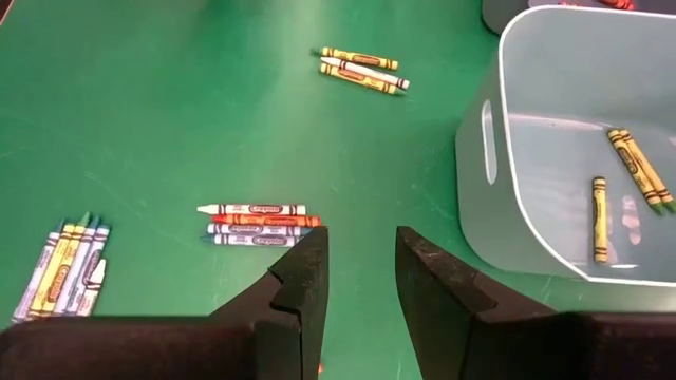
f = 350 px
**Horizontal centring check: should the pale crayon near 26,299 move left or right, with the camera held still?**
right

**Where the pale crayon near 26,299 is the reference, is the yellow-green crayon near 599,181 right or left of it in the photo?**
right

**left or right: which way does the pale crayon near 26,299 go to reach the yellow crayon near 620,147?**
right

**With respect to the picture, does the pale crayon near 26,299 head down or up to reach the yellow crayon near 620,147?**
up

